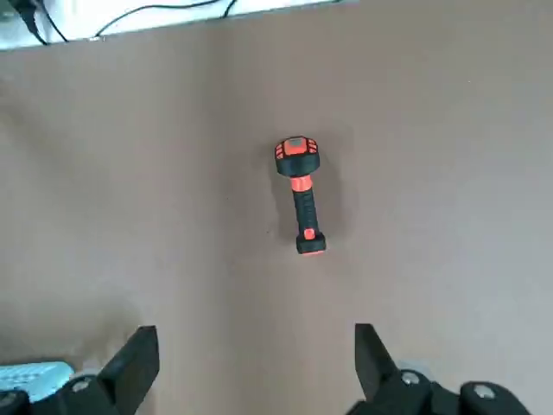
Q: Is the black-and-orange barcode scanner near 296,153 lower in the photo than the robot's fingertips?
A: No.
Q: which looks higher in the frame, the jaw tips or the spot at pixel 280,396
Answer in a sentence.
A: In the frame, the jaw tips appear higher than the spot at pixel 280,396.
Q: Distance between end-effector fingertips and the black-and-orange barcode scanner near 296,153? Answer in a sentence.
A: Measured from the fingertips, the black-and-orange barcode scanner near 296,153 is 38.5 centimeters away.
